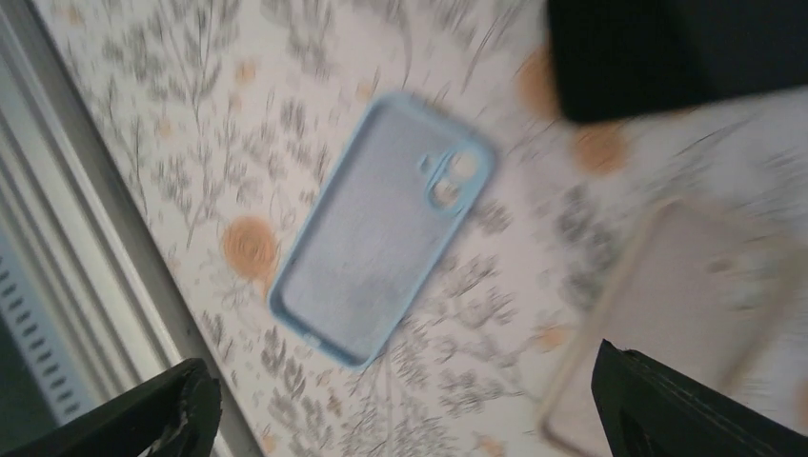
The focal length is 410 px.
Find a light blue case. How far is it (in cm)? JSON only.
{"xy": [411, 175], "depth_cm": 23.2}
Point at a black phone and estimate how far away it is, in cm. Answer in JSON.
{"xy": [652, 56], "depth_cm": 19.4}
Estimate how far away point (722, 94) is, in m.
0.189
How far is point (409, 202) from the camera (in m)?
0.234
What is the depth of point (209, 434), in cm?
9.2
